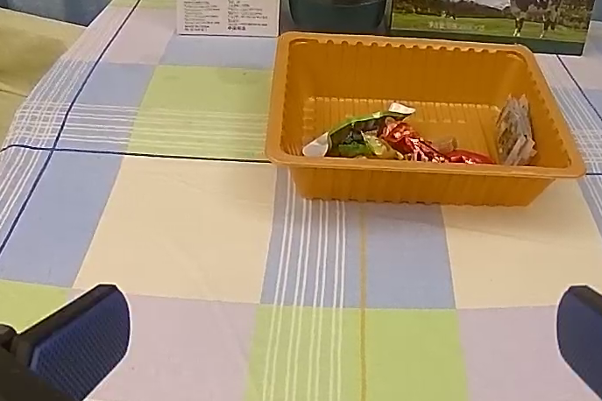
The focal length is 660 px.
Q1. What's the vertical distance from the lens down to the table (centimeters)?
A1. The camera is at 37.6 centimetres.

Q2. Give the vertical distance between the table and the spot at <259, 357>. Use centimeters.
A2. It's 0.0 centimetres up.

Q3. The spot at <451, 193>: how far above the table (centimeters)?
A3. It's 1.8 centimetres up.

